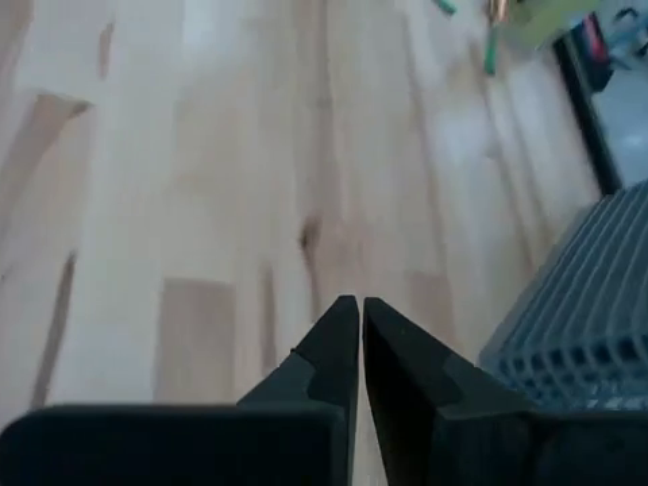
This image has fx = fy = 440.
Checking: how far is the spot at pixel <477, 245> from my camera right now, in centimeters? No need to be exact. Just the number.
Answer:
40
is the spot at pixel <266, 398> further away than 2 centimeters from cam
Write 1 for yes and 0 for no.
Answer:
1
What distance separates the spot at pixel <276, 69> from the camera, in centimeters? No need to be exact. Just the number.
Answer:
35
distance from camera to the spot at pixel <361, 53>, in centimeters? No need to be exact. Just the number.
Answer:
41
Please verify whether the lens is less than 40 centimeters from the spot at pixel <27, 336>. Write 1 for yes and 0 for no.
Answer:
1
